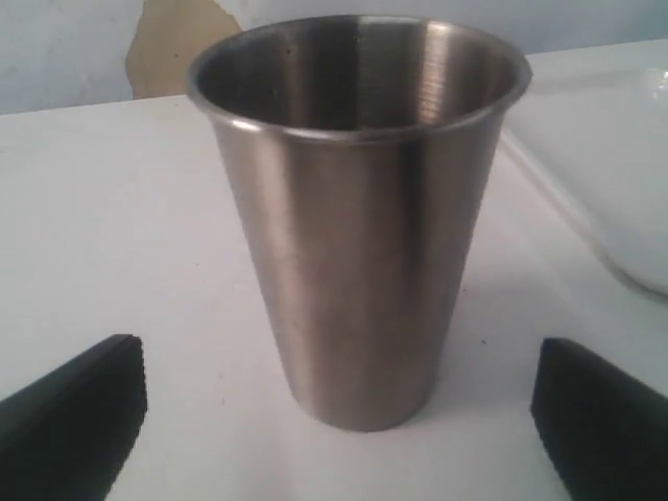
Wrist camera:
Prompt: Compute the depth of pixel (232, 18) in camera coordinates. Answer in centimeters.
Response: 44.1 cm

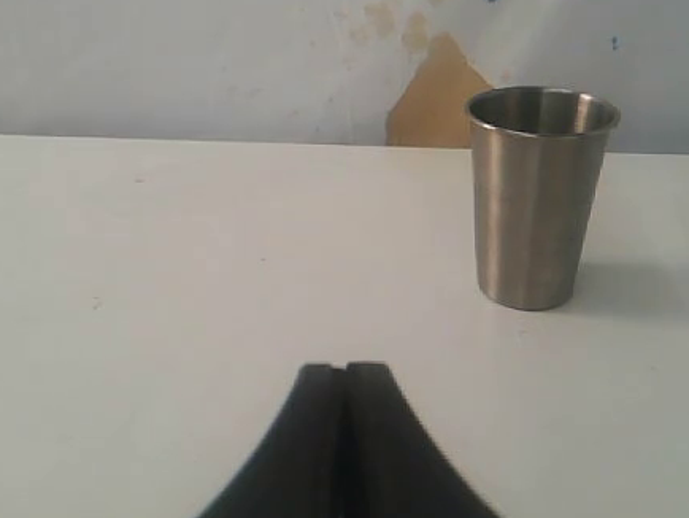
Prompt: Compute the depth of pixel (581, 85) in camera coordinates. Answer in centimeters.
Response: 71.4 cm

